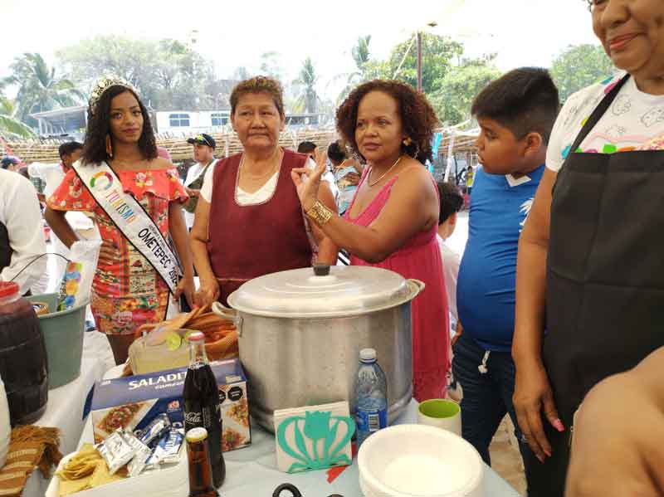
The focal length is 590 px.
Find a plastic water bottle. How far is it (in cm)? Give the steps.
Pixel: (370, 396)
Opposite edges: (358, 447), (370, 348)
Span in pixels = sqrt((370 - 358)**2 + (447 - 348)**2) = 100 px
True span ~ 18.3 cm
Depth = focal length * true span / span in pixels = 590 * 18.3 / 100 = 108.0 cm
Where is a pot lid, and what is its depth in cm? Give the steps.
Pixel: (321, 292)
Opposite edges: (228, 299), (416, 292)
Span in pixels = sqrt((416 - 228)**2 + (299 - 292)**2) = 188 px
True span ~ 35.3 cm
Depth = focal length * true span / span in pixels = 590 * 35.3 / 188 = 110.8 cm
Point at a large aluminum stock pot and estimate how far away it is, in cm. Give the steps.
Pixel: (323, 336)
Opposite edges: (240, 353), (409, 316)
Span in pixels = sqrt((409 - 240)**2 + (353 - 316)**2) = 173 px
True span ~ 32.0 cm
Depth = focal length * true span / span in pixels = 590 * 32.0 / 173 = 109.1 cm
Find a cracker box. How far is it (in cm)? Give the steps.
Pixel: (168, 400)
Opposite edges: (92, 403), (246, 401)
Span in pixels = sqrt((246 - 92)**2 + (403 - 401)**2) = 154 px
True span ~ 28.9 cm
Depth = focal length * true span / span in pixels = 590 * 28.9 / 154 = 110.7 cm
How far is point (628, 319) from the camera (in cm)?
94.3
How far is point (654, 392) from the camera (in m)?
0.463
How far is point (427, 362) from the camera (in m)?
1.646
